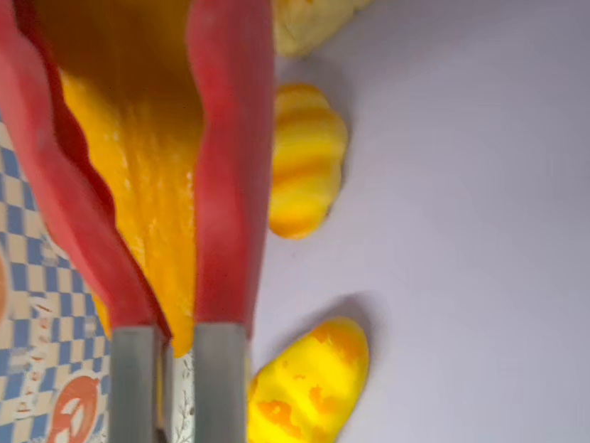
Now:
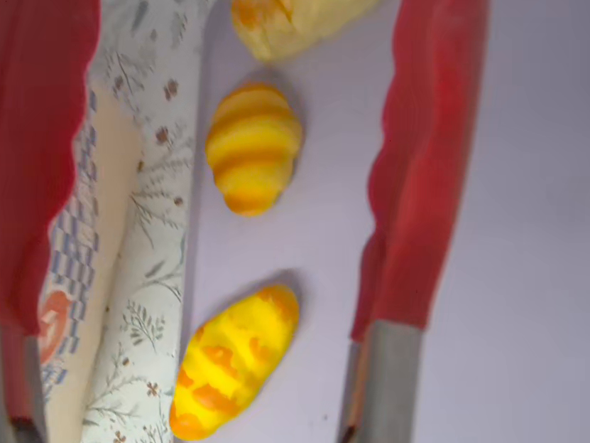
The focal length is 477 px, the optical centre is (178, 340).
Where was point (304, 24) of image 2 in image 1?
[329, 0]
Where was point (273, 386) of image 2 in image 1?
[347, 440]
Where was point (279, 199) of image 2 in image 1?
[329, 214]
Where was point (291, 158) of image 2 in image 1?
[337, 165]
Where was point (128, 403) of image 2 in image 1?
out of view
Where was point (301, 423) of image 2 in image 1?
out of view
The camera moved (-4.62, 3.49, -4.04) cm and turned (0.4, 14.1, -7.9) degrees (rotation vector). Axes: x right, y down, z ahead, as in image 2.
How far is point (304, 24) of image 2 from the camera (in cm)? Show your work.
Match in image 1: (329, 0)
Lens distortion: small, but non-square pixels can throw off triangulation
Depth by eye ~ 32.7 cm
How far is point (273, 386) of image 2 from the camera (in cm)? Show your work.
Match in image 1: (347, 440)
Lens distortion: small, but non-square pixels can throw off triangulation
Depth by eye ~ 34.1 cm
